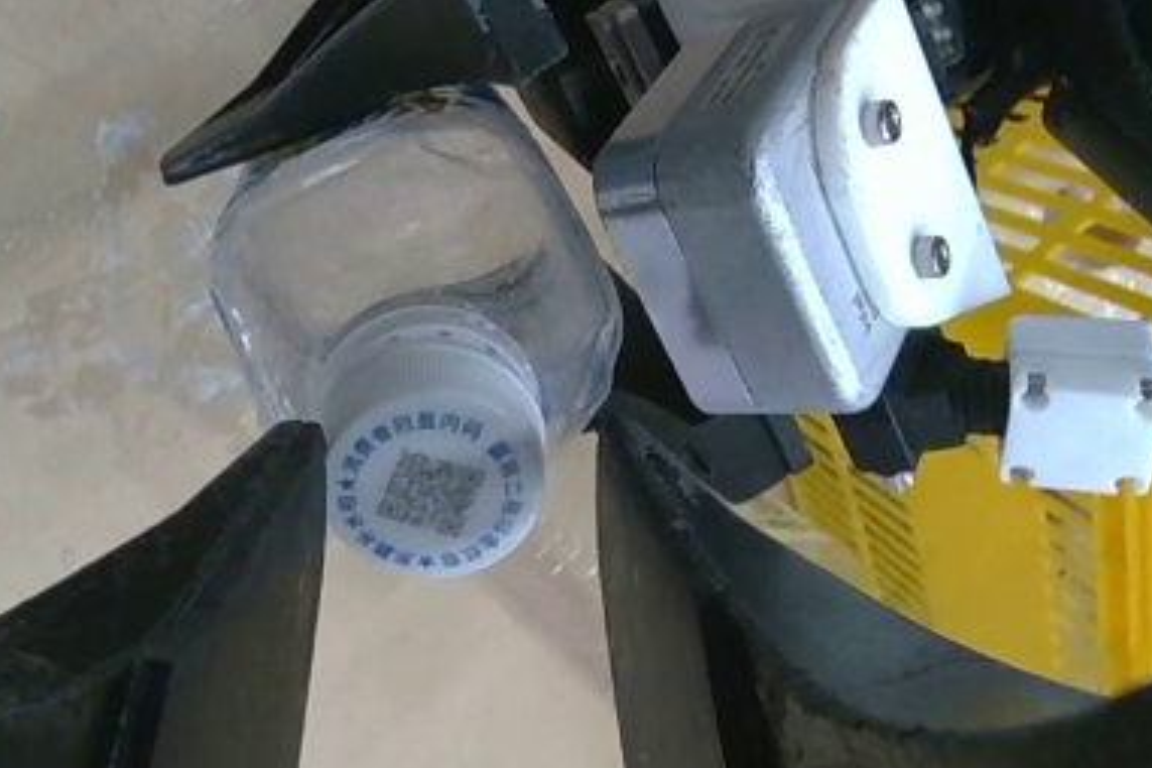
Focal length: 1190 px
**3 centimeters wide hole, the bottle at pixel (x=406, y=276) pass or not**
no

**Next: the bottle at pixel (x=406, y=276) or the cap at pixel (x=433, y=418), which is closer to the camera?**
the cap

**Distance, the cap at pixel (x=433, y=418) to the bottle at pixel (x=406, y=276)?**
approx. 1.7 inches

